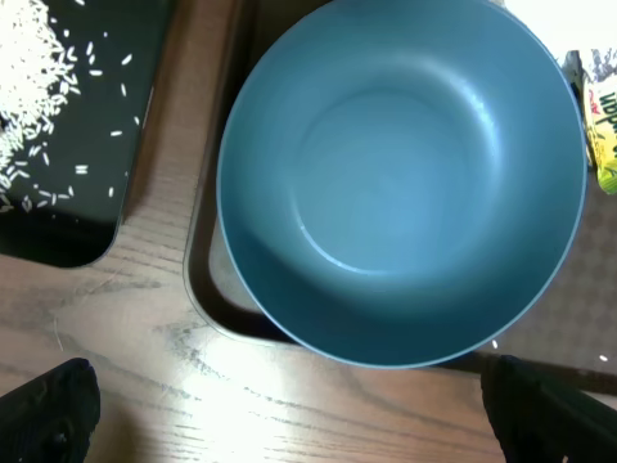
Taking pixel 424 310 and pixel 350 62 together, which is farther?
pixel 424 310

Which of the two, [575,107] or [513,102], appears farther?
[513,102]

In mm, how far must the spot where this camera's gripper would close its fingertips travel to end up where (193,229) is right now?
174

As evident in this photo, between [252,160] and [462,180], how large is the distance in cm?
13.9

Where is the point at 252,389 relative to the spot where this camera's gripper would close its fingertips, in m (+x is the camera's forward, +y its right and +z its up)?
(0.192, -0.033, -0.075)

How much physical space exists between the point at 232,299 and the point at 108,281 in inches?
3.10

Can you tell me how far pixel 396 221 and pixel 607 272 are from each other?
6.50 inches

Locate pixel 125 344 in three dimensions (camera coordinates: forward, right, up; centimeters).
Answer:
(26.7, -12.0, -7.4)

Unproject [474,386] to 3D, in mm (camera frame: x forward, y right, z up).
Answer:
(314, 123, -115)

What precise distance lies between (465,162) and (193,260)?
186 millimetres

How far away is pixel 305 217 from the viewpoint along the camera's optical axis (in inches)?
10.54

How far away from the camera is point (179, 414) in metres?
0.282

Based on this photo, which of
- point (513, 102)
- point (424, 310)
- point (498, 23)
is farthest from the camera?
point (424, 310)

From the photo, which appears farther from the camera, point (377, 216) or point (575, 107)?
point (377, 216)

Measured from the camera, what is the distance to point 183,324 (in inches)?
10.67

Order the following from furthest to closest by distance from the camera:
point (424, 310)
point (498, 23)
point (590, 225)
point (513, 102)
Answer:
point (590, 225) > point (424, 310) > point (513, 102) > point (498, 23)

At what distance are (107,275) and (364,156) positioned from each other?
0.179 meters

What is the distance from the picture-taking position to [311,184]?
0.264m

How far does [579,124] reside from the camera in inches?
9.08

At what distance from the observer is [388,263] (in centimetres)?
28.2

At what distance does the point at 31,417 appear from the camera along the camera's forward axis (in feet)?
0.240

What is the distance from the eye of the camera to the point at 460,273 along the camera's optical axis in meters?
0.280

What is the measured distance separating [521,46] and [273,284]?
0.623ft

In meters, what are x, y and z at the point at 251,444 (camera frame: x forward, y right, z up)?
(0.295, -0.041, -0.152)

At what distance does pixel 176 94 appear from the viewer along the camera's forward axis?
24.5 cm

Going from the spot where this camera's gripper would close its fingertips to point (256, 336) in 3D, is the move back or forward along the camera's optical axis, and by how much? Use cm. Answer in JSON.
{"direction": "forward", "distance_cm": 17.7}

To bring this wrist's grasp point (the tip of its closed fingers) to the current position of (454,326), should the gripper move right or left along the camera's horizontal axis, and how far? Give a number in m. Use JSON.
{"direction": "right", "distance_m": 0.094}
